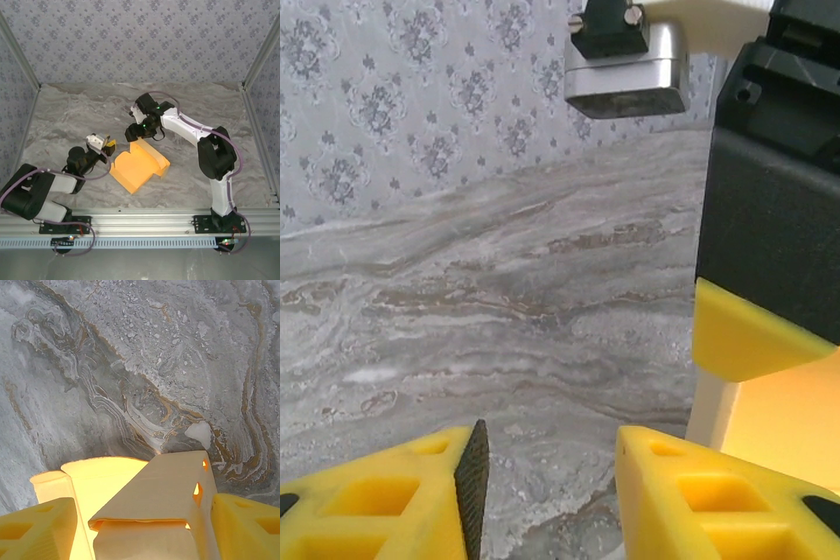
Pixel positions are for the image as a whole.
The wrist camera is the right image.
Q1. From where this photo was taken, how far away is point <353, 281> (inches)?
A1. About 14.9 inches.

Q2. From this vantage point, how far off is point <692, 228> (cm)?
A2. About 44.9 centimeters.

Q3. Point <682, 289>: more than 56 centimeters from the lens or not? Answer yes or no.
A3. No.

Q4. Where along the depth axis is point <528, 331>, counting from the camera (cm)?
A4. About 32.3 centimeters.

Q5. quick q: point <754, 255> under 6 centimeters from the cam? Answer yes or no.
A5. No.

